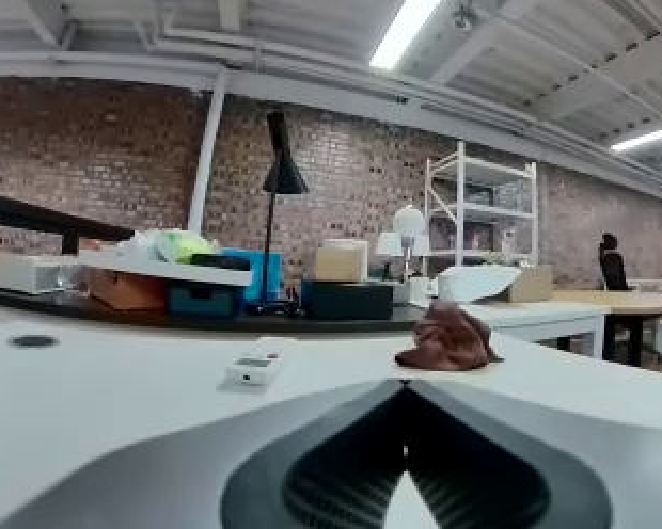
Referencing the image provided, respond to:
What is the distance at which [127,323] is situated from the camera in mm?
638

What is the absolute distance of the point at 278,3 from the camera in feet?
7.317

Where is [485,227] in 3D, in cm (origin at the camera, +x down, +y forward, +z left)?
(-38.1, 317.7, -164.3)

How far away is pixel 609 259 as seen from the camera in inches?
91.45

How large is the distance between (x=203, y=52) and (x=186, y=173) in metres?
1.051

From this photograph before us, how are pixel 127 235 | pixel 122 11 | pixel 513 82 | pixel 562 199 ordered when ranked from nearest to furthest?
pixel 127 235 < pixel 122 11 < pixel 513 82 < pixel 562 199

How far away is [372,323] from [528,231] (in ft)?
10.327

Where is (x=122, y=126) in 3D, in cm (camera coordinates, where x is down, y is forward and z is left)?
(-116.2, 259.8, 190.8)

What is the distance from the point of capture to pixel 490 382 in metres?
0.327

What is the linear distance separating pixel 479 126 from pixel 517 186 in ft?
2.726

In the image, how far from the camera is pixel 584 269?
3.667 meters

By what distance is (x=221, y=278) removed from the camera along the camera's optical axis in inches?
26.64

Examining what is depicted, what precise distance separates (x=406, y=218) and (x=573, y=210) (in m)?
3.866

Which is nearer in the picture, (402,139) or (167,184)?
(167,184)

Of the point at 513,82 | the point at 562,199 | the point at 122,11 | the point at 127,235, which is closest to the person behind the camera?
the point at 127,235

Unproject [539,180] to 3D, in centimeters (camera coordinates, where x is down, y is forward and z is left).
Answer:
(-105.4, 350.7, -264.8)

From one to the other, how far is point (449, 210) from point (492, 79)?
1636mm

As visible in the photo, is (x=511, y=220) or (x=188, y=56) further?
(x=511, y=220)

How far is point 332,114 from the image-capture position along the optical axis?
9.685 ft

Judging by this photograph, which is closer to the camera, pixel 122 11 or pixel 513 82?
pixel 122 11

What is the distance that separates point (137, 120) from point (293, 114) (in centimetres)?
142.8

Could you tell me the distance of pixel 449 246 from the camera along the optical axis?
10.068ft

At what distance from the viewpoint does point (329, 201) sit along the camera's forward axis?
294.1 cm
